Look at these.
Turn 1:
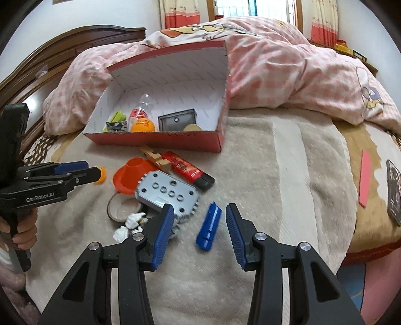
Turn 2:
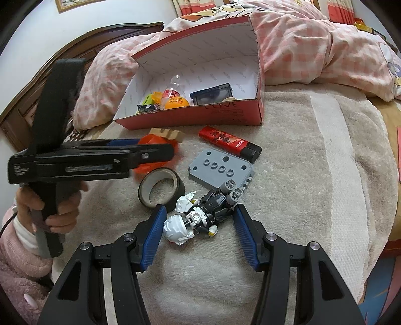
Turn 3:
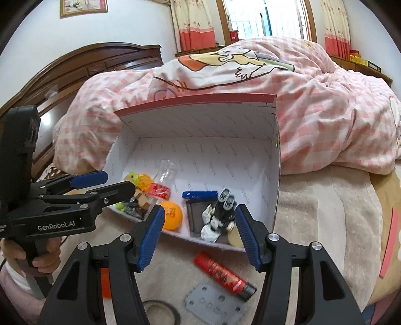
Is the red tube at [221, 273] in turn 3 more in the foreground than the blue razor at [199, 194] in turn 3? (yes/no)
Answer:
yes
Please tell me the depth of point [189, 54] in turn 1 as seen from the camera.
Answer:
~22.1 cm
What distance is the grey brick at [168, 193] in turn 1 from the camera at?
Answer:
~15.7 cm
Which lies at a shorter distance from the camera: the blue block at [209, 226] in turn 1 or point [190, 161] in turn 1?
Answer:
the blue block at [209, 226] in turn 1
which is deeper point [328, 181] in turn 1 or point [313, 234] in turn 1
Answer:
point [328, 181] in turn 1
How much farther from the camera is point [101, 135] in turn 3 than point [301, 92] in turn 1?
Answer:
6.6 cm
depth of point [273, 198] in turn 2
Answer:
~12.1 cm
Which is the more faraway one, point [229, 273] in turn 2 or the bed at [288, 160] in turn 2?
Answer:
the bed at [288, 160] in turn 2
